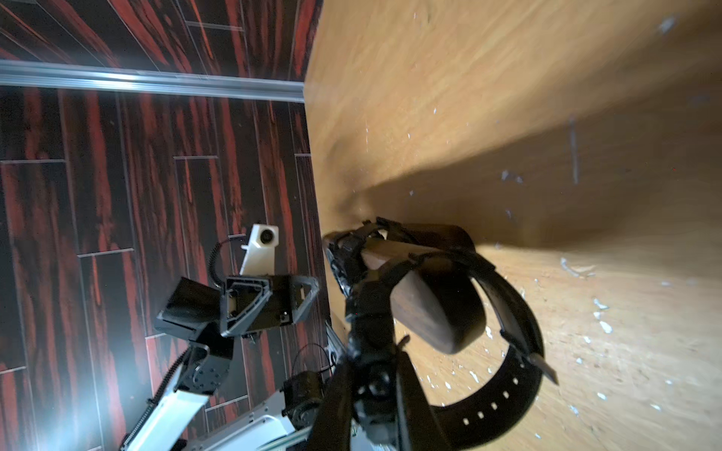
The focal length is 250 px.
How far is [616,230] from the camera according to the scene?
11.7cm

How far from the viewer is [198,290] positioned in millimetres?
353

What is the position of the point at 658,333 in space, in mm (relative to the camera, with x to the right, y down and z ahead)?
(126, 44, 108)

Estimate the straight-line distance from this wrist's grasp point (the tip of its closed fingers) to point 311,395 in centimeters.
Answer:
48.9

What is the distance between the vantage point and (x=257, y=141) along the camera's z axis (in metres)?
0.809

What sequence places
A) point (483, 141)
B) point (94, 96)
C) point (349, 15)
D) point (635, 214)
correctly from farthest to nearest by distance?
point (94, 96) → point (349, 15) → point (483, 141) → point (635, 214)

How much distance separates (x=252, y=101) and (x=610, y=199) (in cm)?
90.9

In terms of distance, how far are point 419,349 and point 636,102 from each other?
0.894 feet

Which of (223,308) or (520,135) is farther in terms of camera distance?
(223,308)

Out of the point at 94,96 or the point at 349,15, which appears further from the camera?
the point at 94,96

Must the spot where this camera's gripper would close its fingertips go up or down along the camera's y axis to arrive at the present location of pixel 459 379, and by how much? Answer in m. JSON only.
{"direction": "down", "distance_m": 0.085}

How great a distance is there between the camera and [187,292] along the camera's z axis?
34.3 centimetres

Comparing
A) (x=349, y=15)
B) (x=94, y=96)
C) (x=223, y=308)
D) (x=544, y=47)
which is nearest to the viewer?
(x=544, y=47)

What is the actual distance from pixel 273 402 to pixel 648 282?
572mm

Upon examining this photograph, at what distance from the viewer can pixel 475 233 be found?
0.648 ft

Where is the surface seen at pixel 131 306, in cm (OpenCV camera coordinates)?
(-62.8, 20.7, 67.4)

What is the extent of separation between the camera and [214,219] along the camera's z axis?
2.473 feet

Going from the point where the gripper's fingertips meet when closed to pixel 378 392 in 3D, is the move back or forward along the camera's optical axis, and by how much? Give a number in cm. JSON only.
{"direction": "back", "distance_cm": 2.0}

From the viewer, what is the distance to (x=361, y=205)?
42.4cm

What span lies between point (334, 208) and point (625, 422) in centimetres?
52.4

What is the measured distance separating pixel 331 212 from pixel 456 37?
0.459m

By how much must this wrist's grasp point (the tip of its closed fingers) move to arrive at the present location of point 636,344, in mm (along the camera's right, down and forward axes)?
(123, 1, 20)

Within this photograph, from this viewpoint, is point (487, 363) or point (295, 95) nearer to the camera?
point (487, 363)

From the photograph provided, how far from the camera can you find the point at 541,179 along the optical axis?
0.481 ft

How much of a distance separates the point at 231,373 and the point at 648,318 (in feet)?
3.012

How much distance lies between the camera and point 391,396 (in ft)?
0.242

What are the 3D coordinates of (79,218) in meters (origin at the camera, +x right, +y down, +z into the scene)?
(-0.725, -0.013, 0.638)
